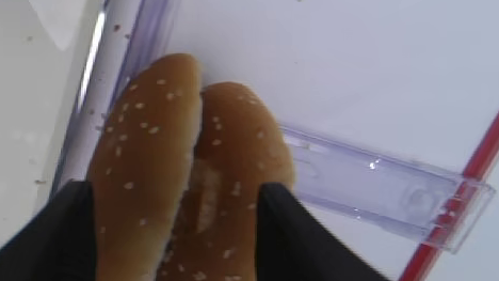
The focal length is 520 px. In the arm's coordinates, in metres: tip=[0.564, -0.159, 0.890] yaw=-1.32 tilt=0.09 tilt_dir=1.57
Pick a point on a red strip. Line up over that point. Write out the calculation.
Red strip: pixel (425, 255)
Where the gripper would land: (184, 155)
Offset right in the picture ≈ 0.116 m
Offset up in the picture ≈ -0.100 m
Picture right, in the arm's axes = (cos(yaw), sin(yaw)) = (cos(-1.32), sin(-1.32)) = (0.248, -0.969)
Picture up, in the arm's axes = (-sin(yaw), cos(yaw)) = (0.969, 0.248)
Move = offset right · picture right + offset up · picture up = 0.116 · (0.248, -0.969) + (-0.100) · (0.969, 0.248) = (-0.068, -0.137) m
Goal = tip + move = (0.564, -0.159) + (-0.068, -0.137) = (0.496, -0.296) m
Distance to move = √((-0.068)² + (-0.137)²) = 0.153 m
Lined up before the move (within 0.02 m)? 0.153 ≥ 0.02, so no
